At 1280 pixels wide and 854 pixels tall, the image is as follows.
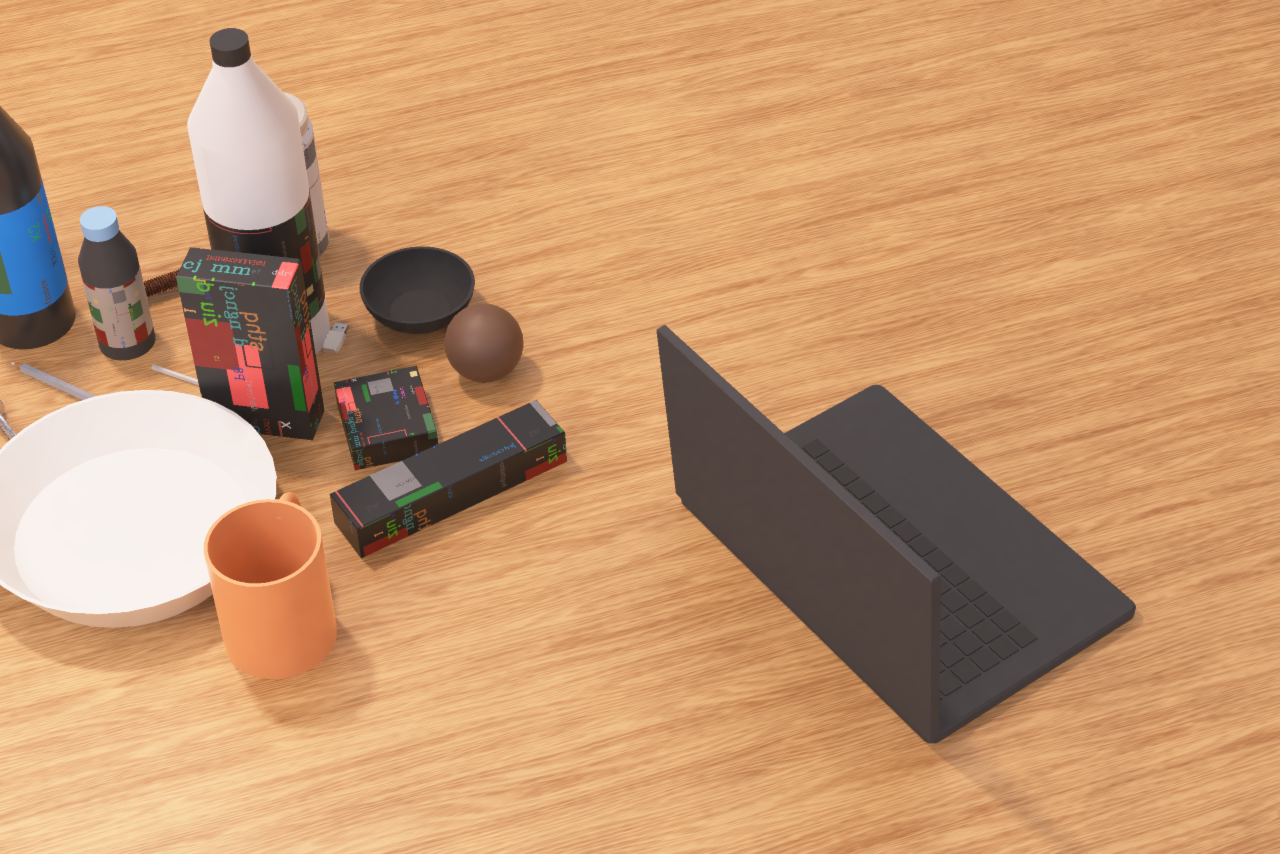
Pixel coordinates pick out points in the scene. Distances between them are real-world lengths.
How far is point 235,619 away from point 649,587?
32.1cm

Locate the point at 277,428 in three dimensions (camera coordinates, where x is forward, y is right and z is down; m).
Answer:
(1.928, -0.300, 0.001)

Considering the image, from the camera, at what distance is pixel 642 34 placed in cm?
232.5

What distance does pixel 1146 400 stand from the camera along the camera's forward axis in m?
1.950

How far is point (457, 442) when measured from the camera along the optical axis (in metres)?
1.878

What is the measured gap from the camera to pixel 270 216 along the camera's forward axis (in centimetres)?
187.9

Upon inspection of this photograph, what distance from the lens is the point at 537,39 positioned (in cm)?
232.2

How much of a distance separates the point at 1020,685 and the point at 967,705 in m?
0.047

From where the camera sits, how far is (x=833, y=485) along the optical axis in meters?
1.614

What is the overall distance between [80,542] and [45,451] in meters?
0.092

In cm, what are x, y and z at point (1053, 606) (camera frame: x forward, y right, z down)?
(177.8, 31.6, 13.7)

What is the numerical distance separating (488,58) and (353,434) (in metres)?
0.553

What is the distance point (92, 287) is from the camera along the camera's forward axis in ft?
6.390

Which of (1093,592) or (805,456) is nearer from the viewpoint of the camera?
(805,456)

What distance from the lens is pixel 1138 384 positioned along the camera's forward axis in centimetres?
196.3

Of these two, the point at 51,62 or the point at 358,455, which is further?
the point at 51,62

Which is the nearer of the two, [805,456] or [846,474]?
[805,456]
